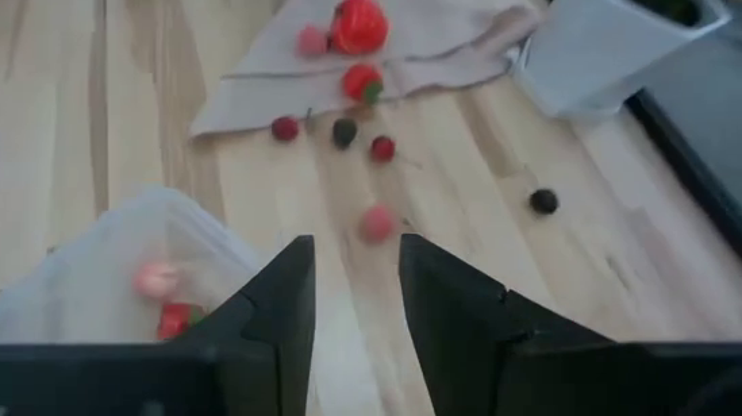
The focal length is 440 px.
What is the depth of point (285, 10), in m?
0.504
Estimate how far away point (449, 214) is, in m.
0.408
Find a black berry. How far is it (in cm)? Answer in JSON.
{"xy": [343, 133], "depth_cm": 41.7}
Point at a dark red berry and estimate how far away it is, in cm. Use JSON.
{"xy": [383, 147], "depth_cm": 41.5}
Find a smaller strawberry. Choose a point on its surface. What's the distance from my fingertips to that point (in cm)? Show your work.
Where the fingertips would meet: at (358, 249), depth ≈ 10.9 cm
Smaller strawberry: at (358, 83), depth ≈ 43.7 cm
Ahead = object depth - fingertip depth = 43.7 - 10.9 = 32.8 cm
Right of the fingertips ≈ 3.2 cm
Down from the fingertips ≈ -11.0 cm
Straight-line distance = √(ahead² + right² + down²) = √(32.8² + 3.2² + (-11.0)²) = 34.7 cm
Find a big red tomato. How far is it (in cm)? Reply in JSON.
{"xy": [357, 23], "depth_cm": 45.5}
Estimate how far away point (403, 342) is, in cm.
33.9
